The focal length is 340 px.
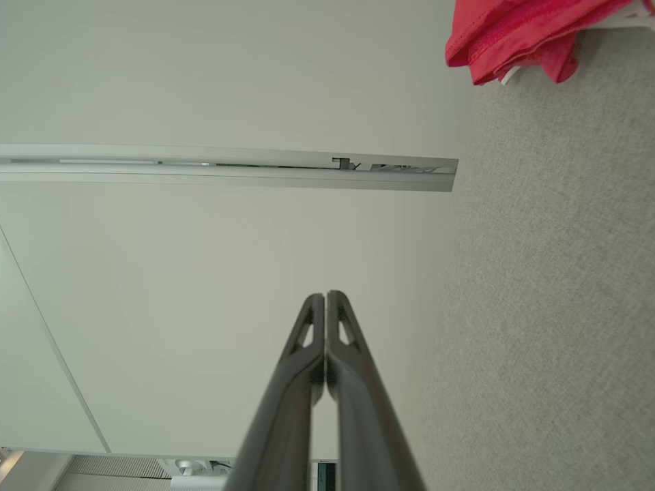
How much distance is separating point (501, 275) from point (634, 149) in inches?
5.22

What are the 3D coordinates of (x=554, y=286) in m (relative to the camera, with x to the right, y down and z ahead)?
(0.136, 0.024, 0.200)

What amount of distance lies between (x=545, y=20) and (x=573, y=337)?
16.2 cm

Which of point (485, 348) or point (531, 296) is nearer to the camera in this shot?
point (531, 296)

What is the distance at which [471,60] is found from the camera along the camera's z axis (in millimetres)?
199

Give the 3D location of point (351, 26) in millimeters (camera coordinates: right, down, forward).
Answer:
(34, -317, 476)

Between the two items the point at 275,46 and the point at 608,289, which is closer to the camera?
the point at 608,289

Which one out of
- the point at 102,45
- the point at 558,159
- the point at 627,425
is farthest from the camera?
the point at 102,45

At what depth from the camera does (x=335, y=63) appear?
49.2 centimetres

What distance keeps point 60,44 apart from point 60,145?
158mm

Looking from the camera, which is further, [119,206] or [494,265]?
[119,206]

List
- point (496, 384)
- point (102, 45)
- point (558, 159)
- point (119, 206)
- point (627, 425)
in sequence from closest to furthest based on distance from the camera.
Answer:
point (627, 425) → point (558, 159) → point (496, 384) → point (102, 45) → point (119, 206)

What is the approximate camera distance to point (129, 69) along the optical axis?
18.92 inches

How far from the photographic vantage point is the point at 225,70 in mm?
490

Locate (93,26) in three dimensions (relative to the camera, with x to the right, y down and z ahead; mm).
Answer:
(-332, -311, 449)

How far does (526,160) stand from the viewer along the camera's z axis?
0.778 feet

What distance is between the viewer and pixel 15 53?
0.462 meters

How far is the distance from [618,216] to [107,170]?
0.665 meters

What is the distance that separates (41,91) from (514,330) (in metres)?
0.692

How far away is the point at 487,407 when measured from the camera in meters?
0.279

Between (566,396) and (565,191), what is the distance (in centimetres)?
11.7

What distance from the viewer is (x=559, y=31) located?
0.142 meters

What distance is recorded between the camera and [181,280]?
2.152 ft
